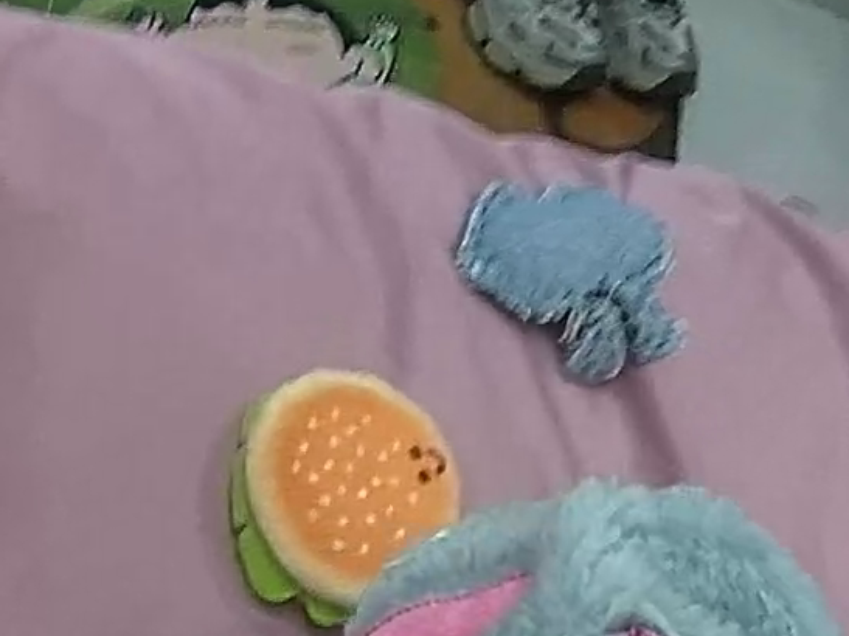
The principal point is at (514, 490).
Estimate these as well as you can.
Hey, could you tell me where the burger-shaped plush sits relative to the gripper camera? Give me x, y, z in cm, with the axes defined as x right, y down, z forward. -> (-3.2, 0.6, 25.7)
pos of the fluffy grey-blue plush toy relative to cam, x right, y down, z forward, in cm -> (1.7, 1.7, 13.7)
